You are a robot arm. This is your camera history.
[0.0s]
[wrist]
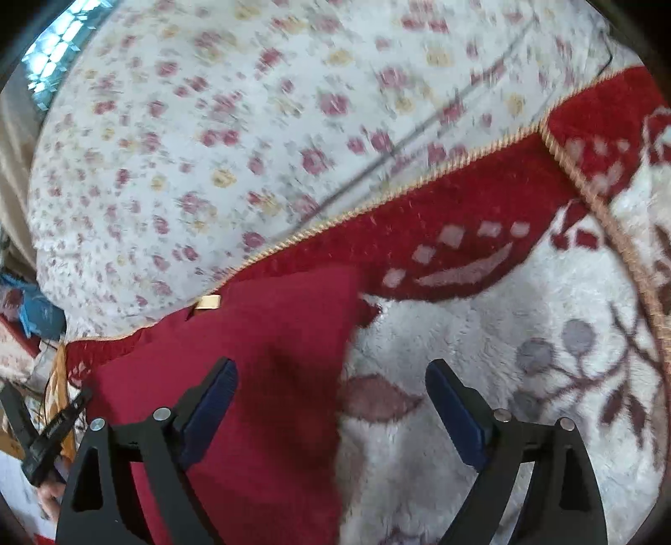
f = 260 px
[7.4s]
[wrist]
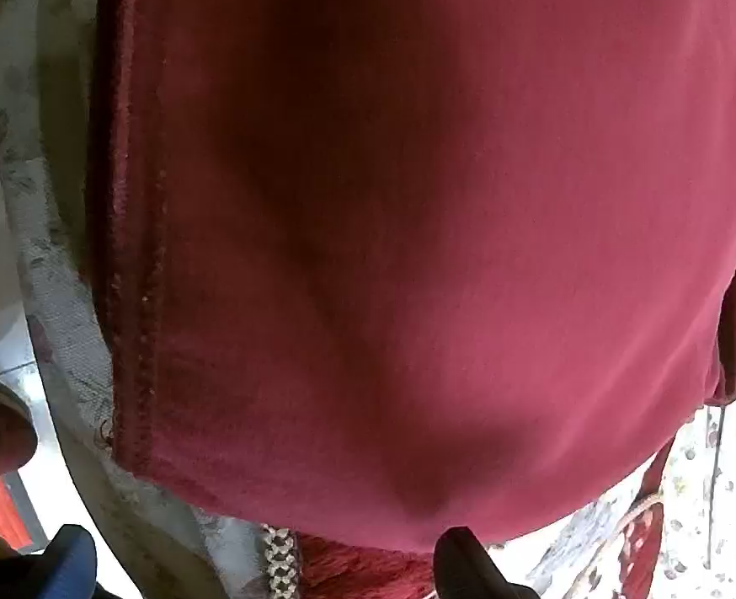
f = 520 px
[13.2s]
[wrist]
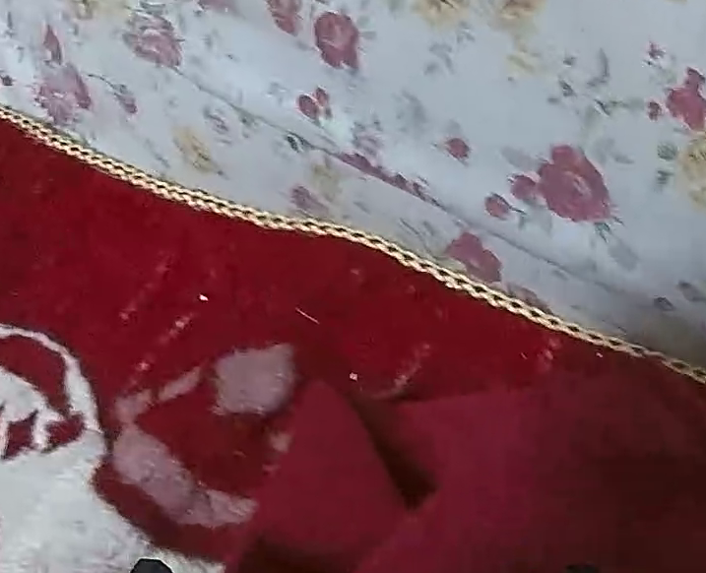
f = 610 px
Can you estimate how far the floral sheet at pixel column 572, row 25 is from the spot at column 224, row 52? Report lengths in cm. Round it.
14 centimeters.
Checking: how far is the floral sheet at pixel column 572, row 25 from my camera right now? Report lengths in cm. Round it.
17 centimeters.
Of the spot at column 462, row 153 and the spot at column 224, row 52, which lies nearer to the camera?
The spot at column 462, row 153.
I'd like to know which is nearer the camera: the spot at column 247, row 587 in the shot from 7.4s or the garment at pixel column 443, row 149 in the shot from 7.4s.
The garment at pixel column 443, row 149 in the shot from 7.4s.
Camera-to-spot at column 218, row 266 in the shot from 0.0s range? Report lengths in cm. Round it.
31 centimeters.
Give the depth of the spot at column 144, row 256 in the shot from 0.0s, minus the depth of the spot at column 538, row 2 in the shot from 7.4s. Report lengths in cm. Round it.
23 centimeters.
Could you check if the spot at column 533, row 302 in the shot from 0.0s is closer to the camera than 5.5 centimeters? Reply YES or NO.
NO.
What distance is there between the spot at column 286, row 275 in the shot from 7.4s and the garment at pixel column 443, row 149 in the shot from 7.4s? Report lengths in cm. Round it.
3 centimeters.
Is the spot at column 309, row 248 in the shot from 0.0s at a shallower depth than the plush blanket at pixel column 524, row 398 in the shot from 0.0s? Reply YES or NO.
NO.
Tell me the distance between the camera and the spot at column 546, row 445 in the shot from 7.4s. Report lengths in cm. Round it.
13 centimeters.
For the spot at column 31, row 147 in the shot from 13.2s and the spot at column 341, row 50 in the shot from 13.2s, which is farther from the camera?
The spot at column 31, row 147 in the shot from 13.2s.
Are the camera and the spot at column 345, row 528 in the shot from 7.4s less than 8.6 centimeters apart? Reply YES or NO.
NO.
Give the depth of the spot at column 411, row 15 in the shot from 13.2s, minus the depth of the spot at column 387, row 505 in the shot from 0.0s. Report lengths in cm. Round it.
9 centimeters.
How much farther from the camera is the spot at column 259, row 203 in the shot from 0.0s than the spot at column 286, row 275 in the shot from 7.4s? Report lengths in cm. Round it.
18 centimeters.
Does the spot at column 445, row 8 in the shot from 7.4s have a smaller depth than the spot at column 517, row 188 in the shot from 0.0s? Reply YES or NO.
YES.
